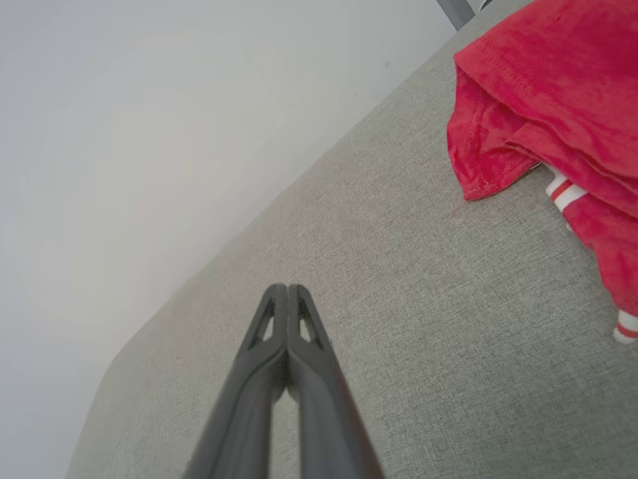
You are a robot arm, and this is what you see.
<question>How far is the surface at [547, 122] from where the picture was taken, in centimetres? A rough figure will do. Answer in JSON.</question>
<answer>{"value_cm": 19}</answer>
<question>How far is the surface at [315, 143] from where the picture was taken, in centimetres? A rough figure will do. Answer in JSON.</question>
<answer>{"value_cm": 65}</answer>
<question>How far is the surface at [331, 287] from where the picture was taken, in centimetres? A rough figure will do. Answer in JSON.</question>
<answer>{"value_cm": 28}</answer>
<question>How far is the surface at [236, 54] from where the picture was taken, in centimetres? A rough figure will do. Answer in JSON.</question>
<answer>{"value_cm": 54}</answer>
